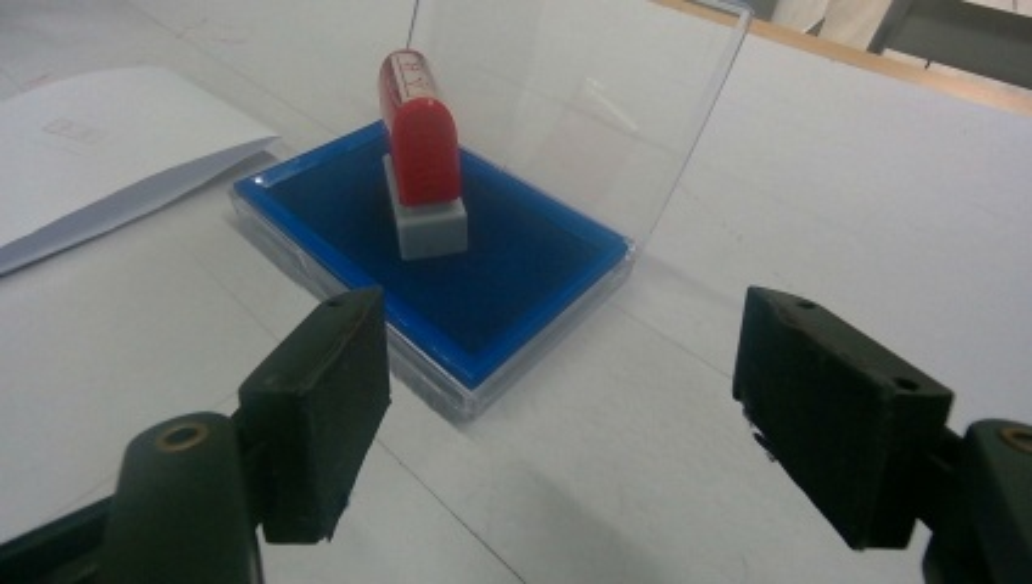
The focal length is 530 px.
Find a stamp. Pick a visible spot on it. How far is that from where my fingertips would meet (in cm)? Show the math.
Where the fingertips would meet: pixel (557, 322), depth ≈ 11.2 cm
Stamp: pixel (419, 152), depth ≈ 15.9 cm
Ahead = object depth - fingertip depth = 15.9 - 11.2 = 4.7 cm
Right of the fingertips ≈ -3.7 cm
Down from the fingertips ≈ -4.8 cm
Straight-line distance = √(ahead² + right² + down²) = √(4.7² + (-3.7)² + (-4.8)²) = 7.7 cm
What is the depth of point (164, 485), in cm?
5.6
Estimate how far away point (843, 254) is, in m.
0.228
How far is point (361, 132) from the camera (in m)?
0.236
